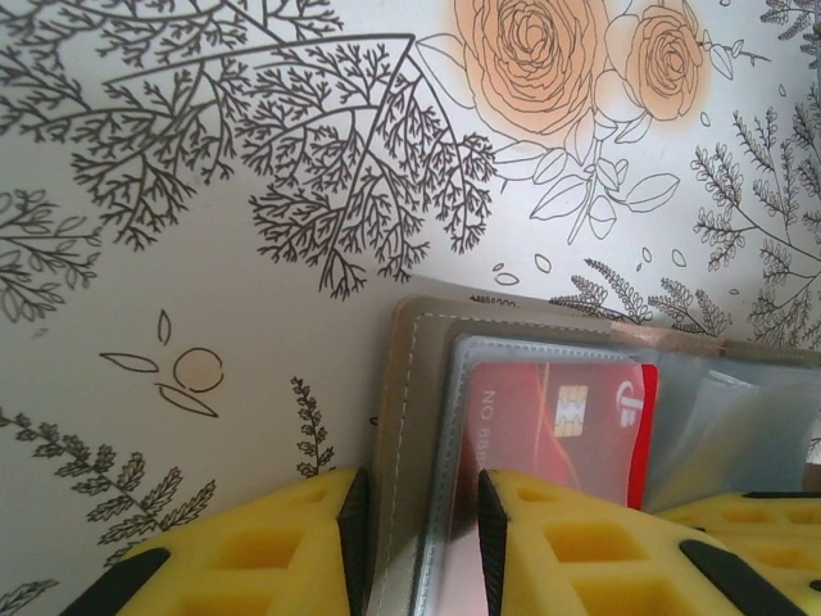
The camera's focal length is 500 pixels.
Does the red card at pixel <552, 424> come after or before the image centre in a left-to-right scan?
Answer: after
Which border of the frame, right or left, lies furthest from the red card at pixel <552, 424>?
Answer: left
